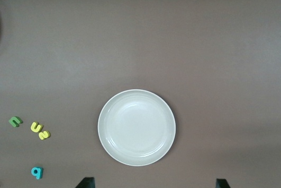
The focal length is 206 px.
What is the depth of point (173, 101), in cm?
53.9
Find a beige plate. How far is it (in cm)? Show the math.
Pixel: (136, 127)
Edges: (97, 127), (175, 127)
Size in the image = 175 − 97 = 78 px
True size ≈ 20.0 cm
Distance = focal length × true size ÷ size in the image = 206 × 20.0 ÷ 78 = 52.8 cm
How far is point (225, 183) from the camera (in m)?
0.135
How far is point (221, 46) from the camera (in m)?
0.525
